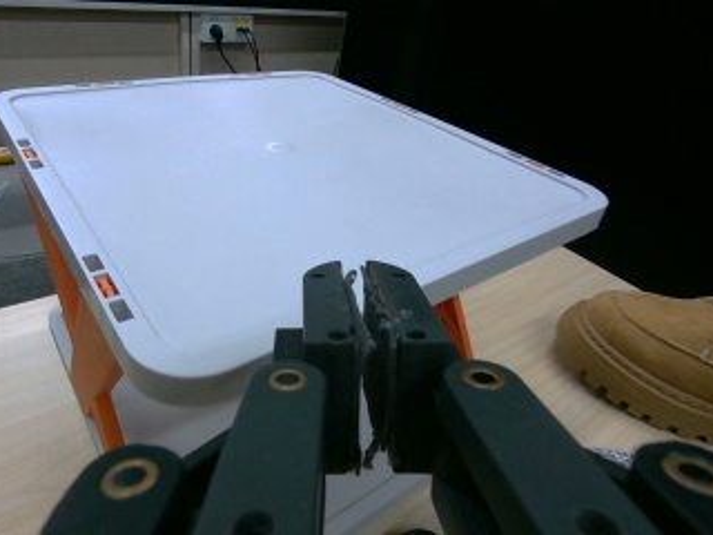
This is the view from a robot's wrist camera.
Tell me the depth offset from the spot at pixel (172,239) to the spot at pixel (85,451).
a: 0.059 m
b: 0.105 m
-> b
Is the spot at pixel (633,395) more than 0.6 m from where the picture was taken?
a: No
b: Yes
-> a
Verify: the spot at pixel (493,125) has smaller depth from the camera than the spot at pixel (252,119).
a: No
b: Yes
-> a
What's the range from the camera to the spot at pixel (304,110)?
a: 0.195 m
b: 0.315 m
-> b
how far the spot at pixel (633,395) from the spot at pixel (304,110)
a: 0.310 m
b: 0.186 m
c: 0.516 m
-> a
